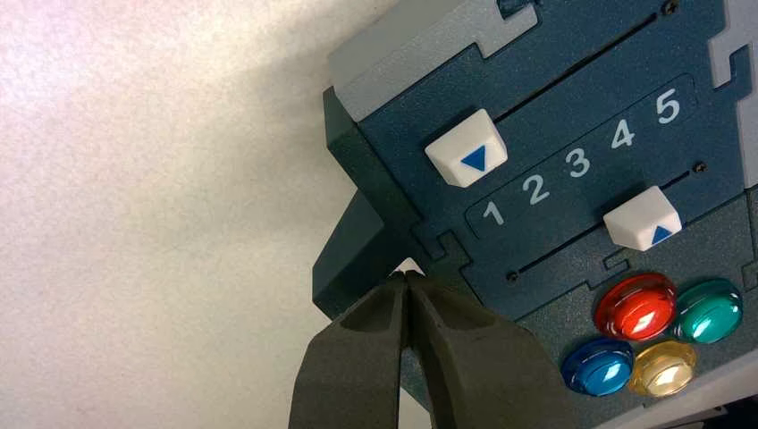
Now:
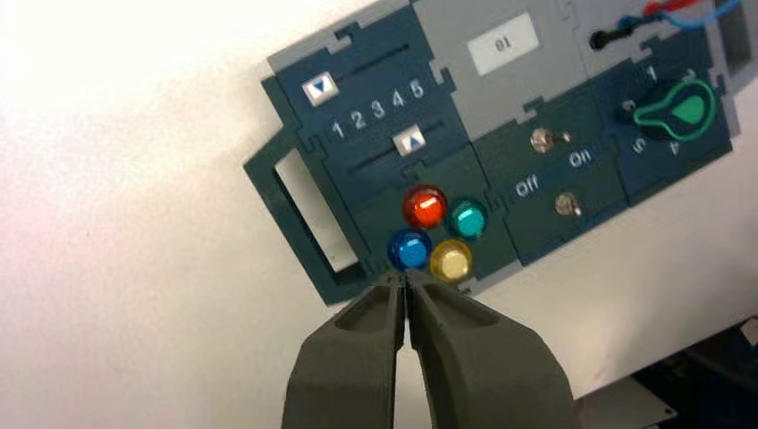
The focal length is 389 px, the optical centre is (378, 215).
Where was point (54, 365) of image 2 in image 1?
out of view
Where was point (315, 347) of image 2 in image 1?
on the gripper
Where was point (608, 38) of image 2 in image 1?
out of view
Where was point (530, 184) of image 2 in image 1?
out of view
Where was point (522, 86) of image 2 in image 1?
out of view
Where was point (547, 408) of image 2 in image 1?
on the gripper
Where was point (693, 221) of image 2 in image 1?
out of view
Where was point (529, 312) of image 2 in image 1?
hidden
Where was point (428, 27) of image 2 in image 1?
out of view
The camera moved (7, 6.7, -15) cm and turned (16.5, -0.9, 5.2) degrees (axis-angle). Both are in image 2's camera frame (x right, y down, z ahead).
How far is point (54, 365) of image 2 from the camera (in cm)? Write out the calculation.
Match in image 1: out of view, so can't triangulate
Depth ~ 35.0 cm
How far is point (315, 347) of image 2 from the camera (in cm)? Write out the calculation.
Match in image 1: it moves with the camera, so can't triangulate
Depth ~ 8.0 cm
